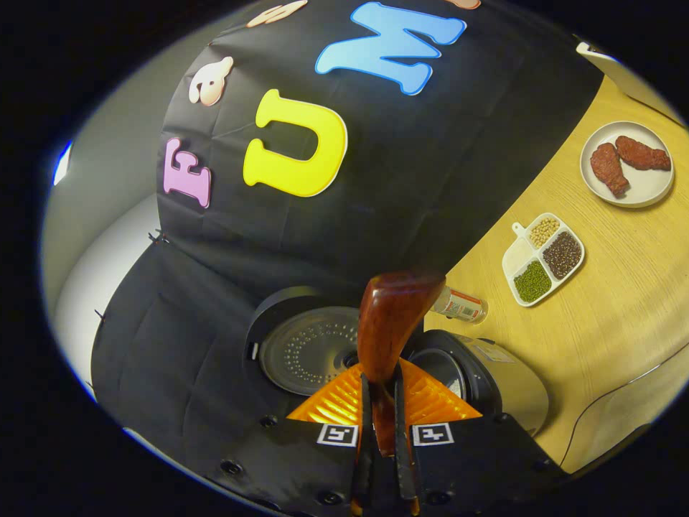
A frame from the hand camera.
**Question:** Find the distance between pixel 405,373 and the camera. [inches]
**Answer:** ~4.4 inches

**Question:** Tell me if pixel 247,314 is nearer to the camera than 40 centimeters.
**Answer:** No

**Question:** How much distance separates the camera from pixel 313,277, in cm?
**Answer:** ~82.4 centimeters

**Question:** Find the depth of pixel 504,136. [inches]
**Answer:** ~15.2 inches

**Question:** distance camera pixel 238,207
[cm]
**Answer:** ~75.2 centimeters

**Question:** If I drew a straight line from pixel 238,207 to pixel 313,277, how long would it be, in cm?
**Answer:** ~39.9 centimeters

